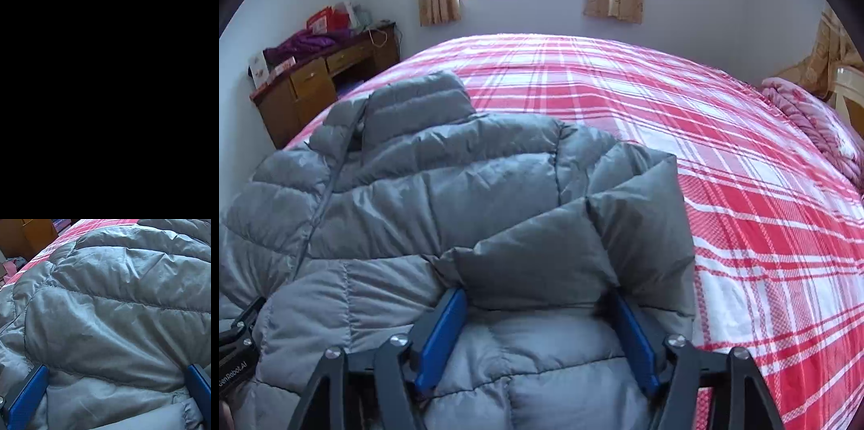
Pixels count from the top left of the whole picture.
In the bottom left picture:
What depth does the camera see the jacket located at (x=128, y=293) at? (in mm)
106
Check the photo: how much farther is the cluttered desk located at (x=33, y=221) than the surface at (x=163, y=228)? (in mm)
908
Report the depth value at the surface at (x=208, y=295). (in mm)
93
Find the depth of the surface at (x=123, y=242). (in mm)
137
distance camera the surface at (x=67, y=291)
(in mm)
118
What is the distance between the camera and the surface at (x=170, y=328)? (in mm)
89
